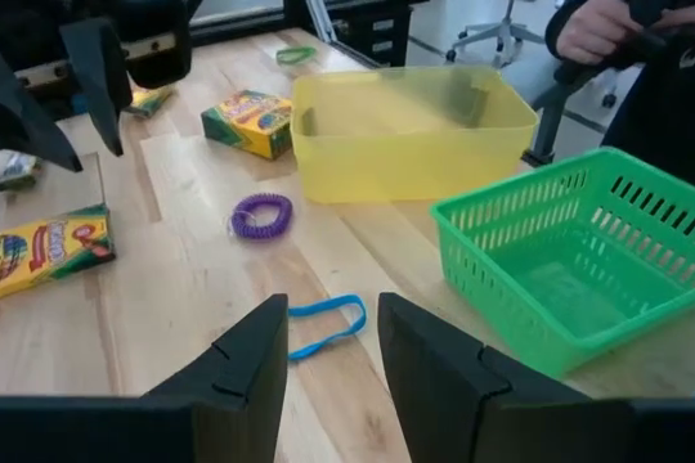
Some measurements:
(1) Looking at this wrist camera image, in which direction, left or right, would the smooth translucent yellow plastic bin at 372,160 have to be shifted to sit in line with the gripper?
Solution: left
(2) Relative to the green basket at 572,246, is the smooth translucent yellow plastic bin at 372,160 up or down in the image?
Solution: up
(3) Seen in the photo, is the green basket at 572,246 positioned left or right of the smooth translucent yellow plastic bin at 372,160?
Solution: right
